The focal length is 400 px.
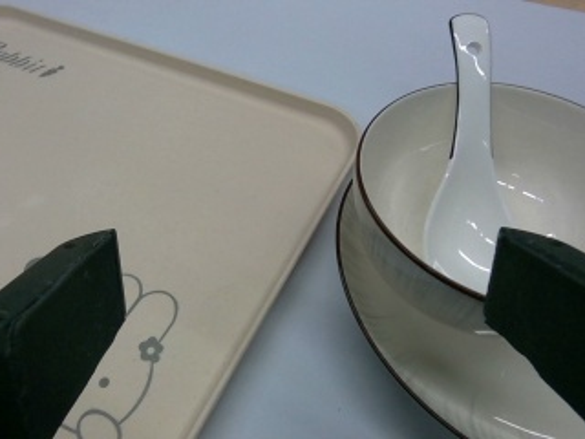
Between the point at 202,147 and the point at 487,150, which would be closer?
the point at 487,150

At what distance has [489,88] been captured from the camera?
0.183m

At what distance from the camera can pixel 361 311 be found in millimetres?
163

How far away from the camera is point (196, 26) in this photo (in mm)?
340

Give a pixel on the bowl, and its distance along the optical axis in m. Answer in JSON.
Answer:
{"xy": [542, 172], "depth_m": 0.186}

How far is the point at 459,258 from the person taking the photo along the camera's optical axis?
179mm

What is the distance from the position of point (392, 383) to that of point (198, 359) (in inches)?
3.33

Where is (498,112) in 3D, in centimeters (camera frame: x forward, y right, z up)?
(18.6, 9.3, 4.9)

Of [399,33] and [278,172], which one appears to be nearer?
[278,172]

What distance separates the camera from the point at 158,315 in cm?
18.4

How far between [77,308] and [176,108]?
0.226 metres

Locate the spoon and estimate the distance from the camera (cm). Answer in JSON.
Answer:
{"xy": [463, 172], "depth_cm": 18.5}

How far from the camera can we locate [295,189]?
0.232 m

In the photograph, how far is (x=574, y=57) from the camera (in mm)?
319

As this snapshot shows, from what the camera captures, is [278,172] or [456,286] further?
[278,172]

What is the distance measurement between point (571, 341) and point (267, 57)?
290 millimetres

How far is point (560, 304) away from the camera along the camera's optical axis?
0.079 m

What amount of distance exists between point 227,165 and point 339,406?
14.8 centimetres

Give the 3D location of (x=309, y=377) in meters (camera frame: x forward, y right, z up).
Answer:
(0.173, 0.007, -0.069)
